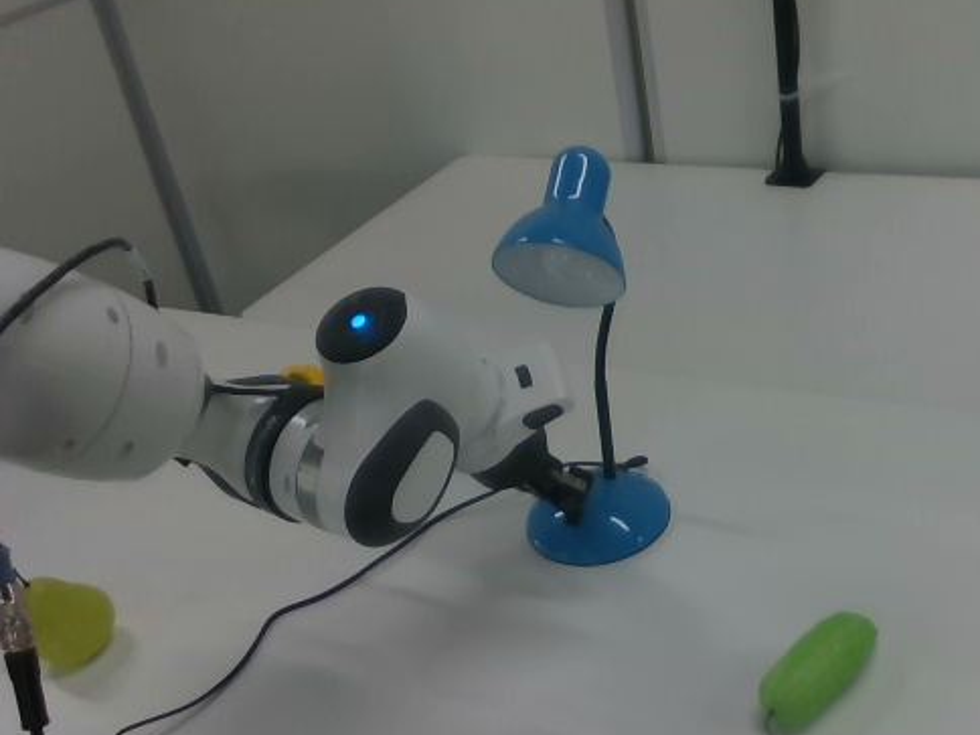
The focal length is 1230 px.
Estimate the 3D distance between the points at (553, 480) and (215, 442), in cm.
28.7
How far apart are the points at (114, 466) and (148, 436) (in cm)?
2.5
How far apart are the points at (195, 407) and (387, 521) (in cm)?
19.6
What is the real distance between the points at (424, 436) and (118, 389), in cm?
25.2
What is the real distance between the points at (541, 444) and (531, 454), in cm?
1.5
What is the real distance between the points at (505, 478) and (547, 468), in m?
0.04
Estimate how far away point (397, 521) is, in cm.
86.6
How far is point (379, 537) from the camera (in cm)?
87.1
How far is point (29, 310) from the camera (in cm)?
60.3
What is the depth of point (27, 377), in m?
0.60
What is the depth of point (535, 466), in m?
1.02
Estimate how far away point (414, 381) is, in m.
0.86
